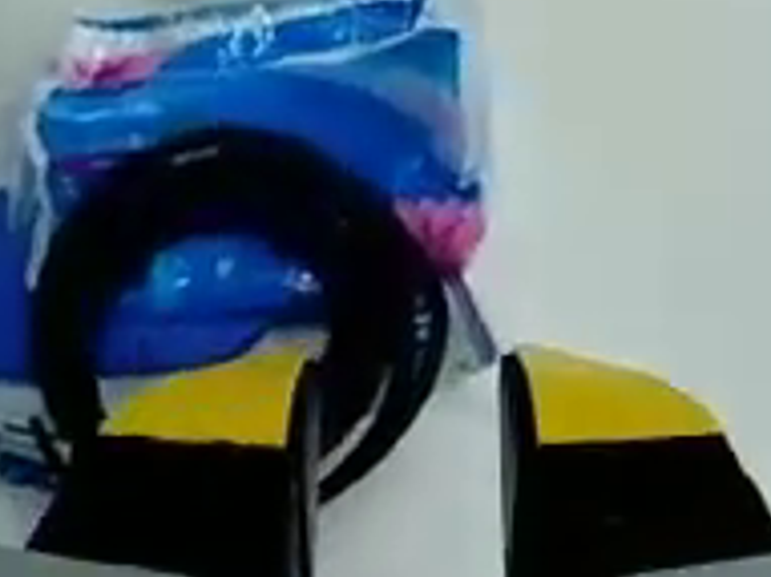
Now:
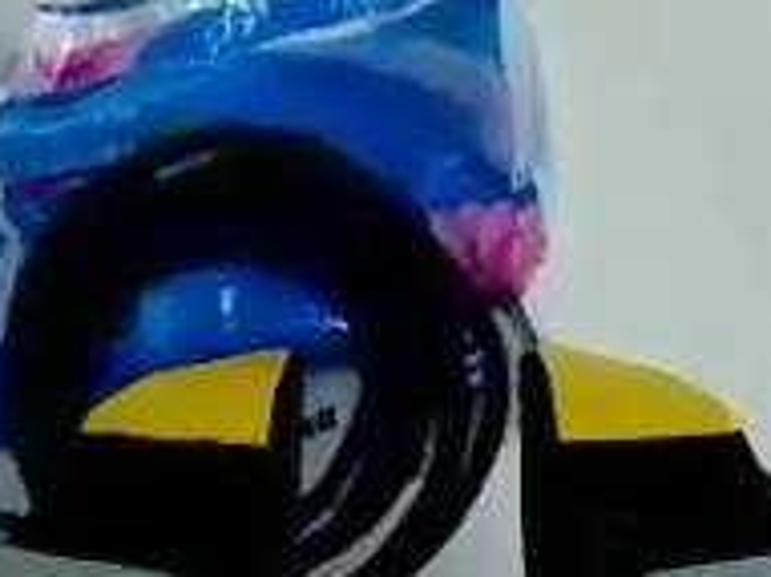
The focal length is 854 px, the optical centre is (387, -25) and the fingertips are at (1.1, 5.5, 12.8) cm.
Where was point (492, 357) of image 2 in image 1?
[438, 318]
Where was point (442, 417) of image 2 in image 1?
[394, 364]
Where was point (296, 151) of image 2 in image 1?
[288, 150]
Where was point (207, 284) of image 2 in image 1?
[209, 252]
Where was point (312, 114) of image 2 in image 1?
[303, 122]
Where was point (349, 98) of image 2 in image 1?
[333, 111]
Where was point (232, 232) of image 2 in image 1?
[231, 210]
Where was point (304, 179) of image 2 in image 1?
[294, 172]
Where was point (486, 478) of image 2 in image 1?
[421, 410]
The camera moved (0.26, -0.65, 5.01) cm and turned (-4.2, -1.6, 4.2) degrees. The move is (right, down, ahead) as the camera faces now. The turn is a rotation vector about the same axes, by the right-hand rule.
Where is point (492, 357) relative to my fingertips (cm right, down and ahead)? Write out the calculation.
In image 1: (438, 318)
Lens distortion: large, but it has little effect on this depth
Without the rotation = (438, 318) rotated by (4.2, 1.6, -4.2) degrees = (482, 243)
Parallax in y = 243 - 357 = -114 px
Pixels from centre = 243 - (-25) = 268 px
Depth = (focal length * move down - pixels from centre * move ahead) / parallax = (854 * (-0.65) - 268 * 5.01) / (-114) = (-555.1 - 1342.68) / (-114) = -1897.78 / (-114) = 16.6 cm
Right of the camera: about 2.2 cm
Down from the camera: about 8.1 cm
From the fingertips = (right, down, depth) - fingertips = (2.2, 8.1, 16.6) - (1.1, 5.5, 12.8) = (1.1, 2.6, 3.8) cm
Between the fingers? no
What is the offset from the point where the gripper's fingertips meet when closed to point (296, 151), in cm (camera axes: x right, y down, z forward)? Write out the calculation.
In image 1: (288, 150)
Lens distortion: small
Without the rotation = (288, 150) rotated by (4.2, 1.6, -4.2) degrees = (324, 91)
Parallax in y = 91 - 151 = -60 px
Pixels from centre = 91 - (-25) = 116 px
Depth = (focal length * move down - pixels from centre * move ahead) / parallax = (854 * (-0.65) - 116 * 5.01) / (-60) = (-555.1 - 581.16) / (-60) = -1136.26 / (-60) = 18.9 cm
Right of the camera = (x - centre x) * depth / focal length = (296 - 387) * 18.9 / 854 = -2.0 cm
Down from the camera = (y - centre y) * depth / focal length = (151 - (-25)) * 18.9 / 854 = 3.9 cm
From the fingertips = (right, down, depth) - fingertips = (-2.0, 3.9, 18.9) - (1.1, 5.5, 12.8) = (-3.1, -1.6, 6.1) cm
Between the fingers? no
